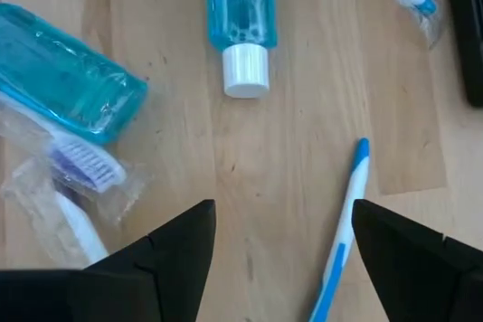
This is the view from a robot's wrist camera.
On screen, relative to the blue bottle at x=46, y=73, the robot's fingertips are lower.
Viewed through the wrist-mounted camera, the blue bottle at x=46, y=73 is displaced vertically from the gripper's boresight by 4.7 centimeters up.
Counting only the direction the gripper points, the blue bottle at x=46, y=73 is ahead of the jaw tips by 2.9 centimeters.
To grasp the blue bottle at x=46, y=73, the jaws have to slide left.
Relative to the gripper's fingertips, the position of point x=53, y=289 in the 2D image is lower.
